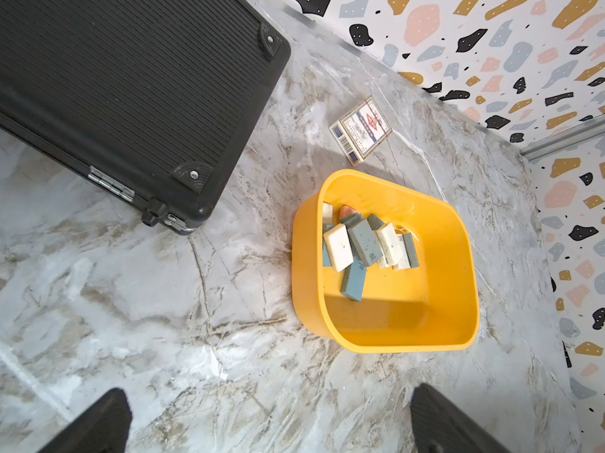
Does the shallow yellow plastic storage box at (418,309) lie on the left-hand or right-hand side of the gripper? right
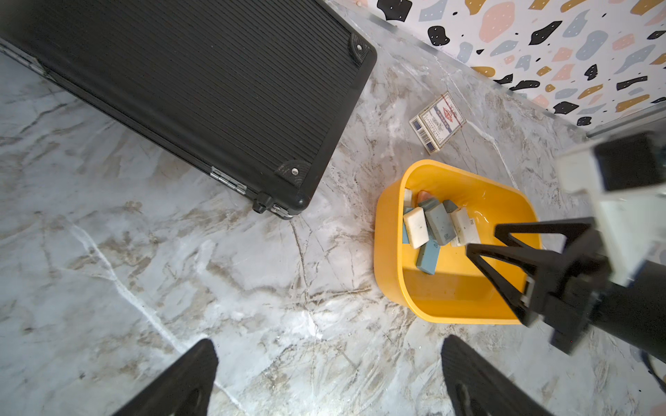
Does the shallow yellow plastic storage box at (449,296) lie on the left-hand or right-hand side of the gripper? right
